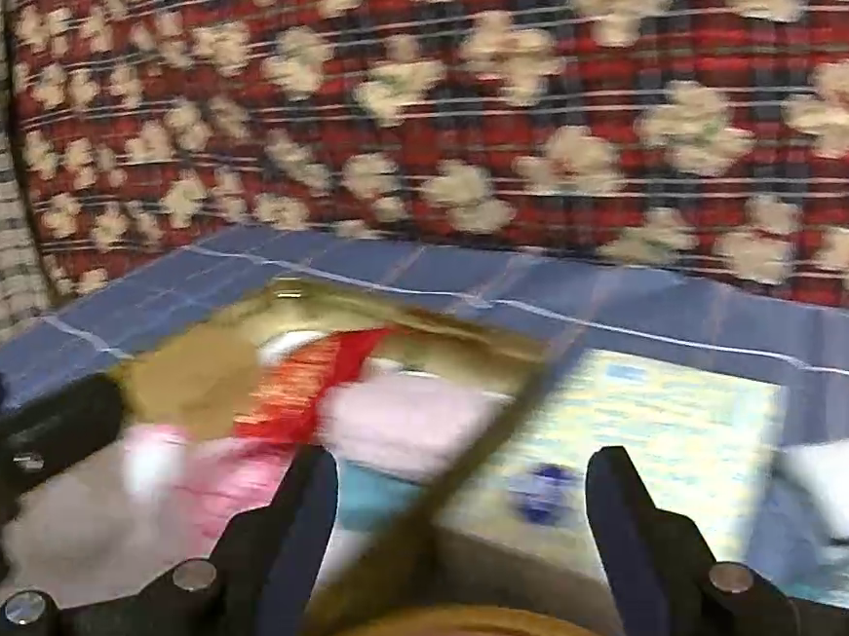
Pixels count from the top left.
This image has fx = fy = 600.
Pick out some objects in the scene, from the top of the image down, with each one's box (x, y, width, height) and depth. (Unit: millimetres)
red snack packet: [232, 327, 160, 119], 264 mm
pink cloth: [320, 372, 181, 110], 236 mm
pink cloth: [153, 438, 140, 118], 203 mm

